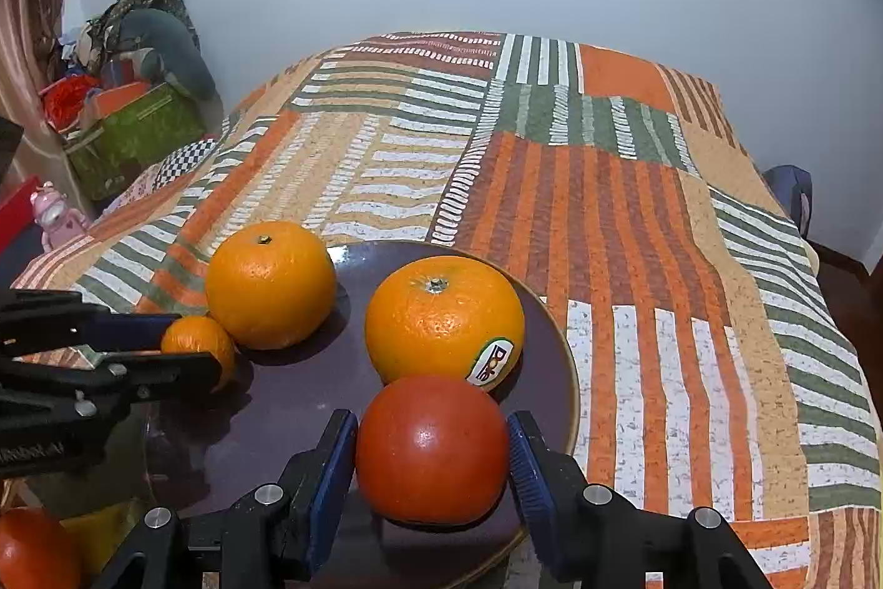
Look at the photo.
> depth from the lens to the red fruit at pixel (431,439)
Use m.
0.094 metres
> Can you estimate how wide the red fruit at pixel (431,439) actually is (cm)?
4.2 centimetres
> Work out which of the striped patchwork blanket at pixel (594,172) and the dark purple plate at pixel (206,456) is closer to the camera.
The dark purple plate
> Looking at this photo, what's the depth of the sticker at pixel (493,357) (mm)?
132 millimetres
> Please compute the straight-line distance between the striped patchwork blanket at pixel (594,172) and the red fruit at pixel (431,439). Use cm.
26.6 centimetres
